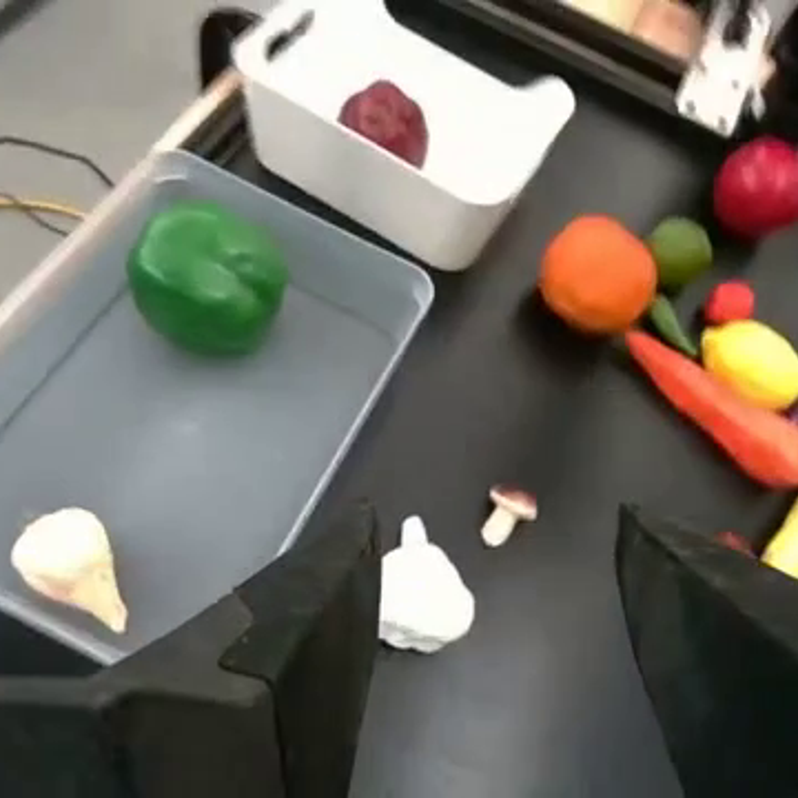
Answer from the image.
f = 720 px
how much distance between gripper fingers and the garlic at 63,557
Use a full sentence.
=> The garlic at 63,557 lies roughly 30.0 cm from the fingertips.
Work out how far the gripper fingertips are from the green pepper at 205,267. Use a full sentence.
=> Measured at the fingertips, my distance to the green pepper at 205,267 is 32.2 cm.
